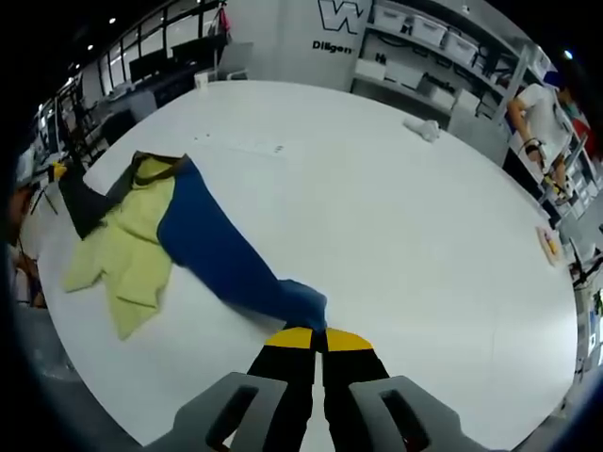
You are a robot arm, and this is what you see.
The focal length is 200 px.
[INFO] lens-to-blue sleeve @ column 226, row 254 distance (inches): 9.1
[INFO] farther-by the spot at column 312, row 89 vs the spot at column 191, row 250 (inches): 17.2
[INFO] spatial distance the spot at column 337, row 174 to the blue sleeve @ column 226, row 254 (inches): 9.6
[INFO] the spot at column 413, row 230 to the spot at column 326, row 215 straight line (inches): 6.0
[INFO] camera range gap the spot at column 394, row 183 over the spot at column 326, row 215 (inches): 2.7
[INFO] depth of the spot at column 413, row 230 (inches): 12.3
[INFO] closer: the spot at column 337, row 174 or the spot at column 205, row 363: spot at column 205, row 363
